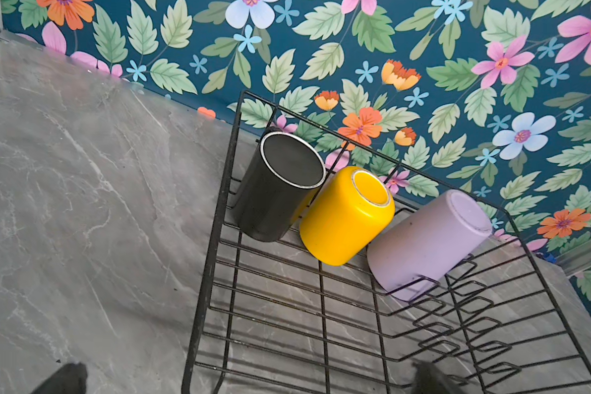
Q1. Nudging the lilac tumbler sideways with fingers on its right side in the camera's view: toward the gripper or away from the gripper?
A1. toward the gripper

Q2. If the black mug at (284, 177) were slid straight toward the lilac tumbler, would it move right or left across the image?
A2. right

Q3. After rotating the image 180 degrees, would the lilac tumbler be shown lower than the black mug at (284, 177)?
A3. no

